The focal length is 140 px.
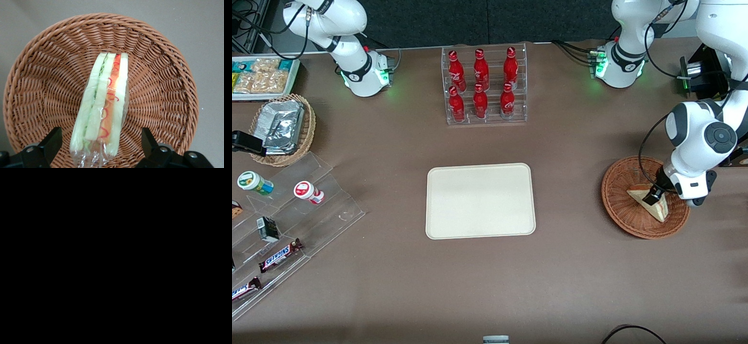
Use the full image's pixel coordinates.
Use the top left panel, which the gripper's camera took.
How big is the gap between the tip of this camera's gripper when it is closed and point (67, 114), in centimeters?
10.9

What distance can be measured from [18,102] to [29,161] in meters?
0.154

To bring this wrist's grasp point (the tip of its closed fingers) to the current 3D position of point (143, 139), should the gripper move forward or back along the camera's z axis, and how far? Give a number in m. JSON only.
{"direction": "back", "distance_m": 0.027}

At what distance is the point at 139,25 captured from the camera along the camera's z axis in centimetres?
18.9

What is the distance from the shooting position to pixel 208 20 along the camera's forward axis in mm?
242

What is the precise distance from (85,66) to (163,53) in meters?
0.128

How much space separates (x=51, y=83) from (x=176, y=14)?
25.2cm

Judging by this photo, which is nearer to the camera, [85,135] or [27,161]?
[27,161]

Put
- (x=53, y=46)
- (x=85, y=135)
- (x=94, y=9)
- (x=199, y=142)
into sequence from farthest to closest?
(x=199, y=142)
(x=94, y=9)
(x=53, y=46)
(x=85, y=135)

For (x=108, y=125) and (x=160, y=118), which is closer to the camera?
(x=108, y=125)

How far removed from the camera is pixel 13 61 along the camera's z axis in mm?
242

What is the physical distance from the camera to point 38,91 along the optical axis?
0.233m

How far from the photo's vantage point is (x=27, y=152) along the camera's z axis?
0.100 metres

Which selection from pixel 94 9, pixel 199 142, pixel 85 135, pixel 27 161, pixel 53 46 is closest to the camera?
pixel 27 161

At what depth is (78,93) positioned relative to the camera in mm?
244

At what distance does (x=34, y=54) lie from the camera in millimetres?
198

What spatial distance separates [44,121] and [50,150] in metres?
0.142

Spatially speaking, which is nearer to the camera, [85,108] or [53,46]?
[85,108]

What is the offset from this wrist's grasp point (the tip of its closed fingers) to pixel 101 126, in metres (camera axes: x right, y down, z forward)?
(0.000, -0.011, -0.024)

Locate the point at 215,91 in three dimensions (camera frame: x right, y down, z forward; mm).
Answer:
(198, 10, 260)

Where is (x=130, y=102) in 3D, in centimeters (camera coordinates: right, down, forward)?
(3.3, 3.0, 24.6)

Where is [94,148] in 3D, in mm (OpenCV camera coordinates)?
(-18, 61, 130)

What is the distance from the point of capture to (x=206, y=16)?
241mm

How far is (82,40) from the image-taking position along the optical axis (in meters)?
0.214

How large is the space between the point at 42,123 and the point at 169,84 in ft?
0.761

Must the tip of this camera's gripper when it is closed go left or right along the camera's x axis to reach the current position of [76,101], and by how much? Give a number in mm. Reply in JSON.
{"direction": "left", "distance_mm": 54}

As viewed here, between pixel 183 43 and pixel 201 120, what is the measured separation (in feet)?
0.514
